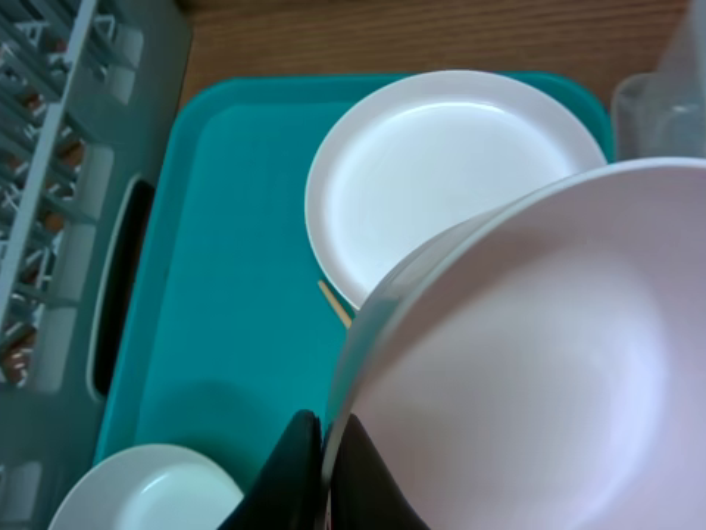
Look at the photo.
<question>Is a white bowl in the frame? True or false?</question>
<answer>true</answer>
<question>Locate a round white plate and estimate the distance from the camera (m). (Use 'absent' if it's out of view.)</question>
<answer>(446, 177), 0.324 meters</answer>
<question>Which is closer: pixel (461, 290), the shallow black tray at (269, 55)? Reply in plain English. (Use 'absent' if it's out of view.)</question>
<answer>absent</answer>
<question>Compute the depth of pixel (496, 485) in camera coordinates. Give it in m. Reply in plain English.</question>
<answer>Seen from the camera, pixel (496, 485) lies at a depth of 0.132 meters.</answer>
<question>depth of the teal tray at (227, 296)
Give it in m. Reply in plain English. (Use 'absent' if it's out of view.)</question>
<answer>The teal tray at (227, 296) is at a depth of 0.320 meters.</answer>
